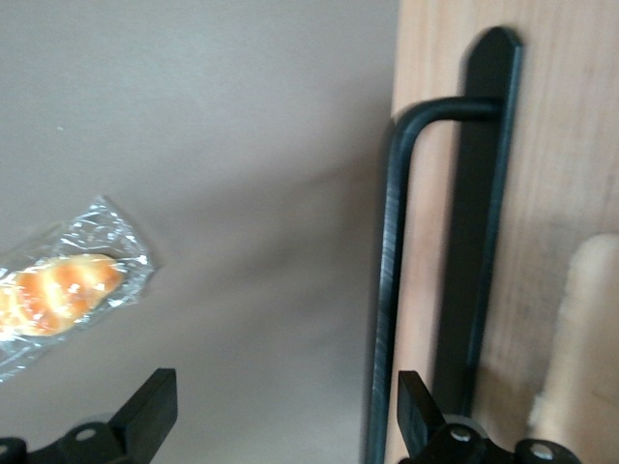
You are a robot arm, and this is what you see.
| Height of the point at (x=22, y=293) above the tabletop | 0.7 inches. |
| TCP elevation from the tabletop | 8.2 inches. |
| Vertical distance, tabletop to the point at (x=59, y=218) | 0.0 inches. |
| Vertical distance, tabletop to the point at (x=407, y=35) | 6.9 inches. |
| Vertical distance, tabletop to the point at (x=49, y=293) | 0.9 inches. |
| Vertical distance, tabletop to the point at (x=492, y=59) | 9.1 inches. |
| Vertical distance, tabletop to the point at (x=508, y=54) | 9.4 inches. |
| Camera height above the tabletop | 13.8 inches. |
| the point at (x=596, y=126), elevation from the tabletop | 10.5 inches. |
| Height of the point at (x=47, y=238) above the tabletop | 0.0 inches. |
